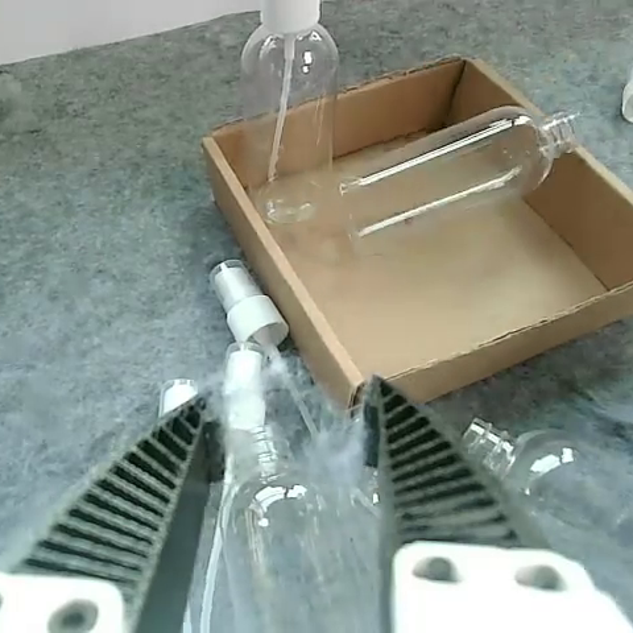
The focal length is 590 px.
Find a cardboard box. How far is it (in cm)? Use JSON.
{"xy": [511, 280], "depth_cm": 27.8}
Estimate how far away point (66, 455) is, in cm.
23.8
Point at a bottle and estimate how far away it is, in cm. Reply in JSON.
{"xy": [290, 56], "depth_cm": 23.1}
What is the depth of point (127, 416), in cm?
24.7
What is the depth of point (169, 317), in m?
0.274
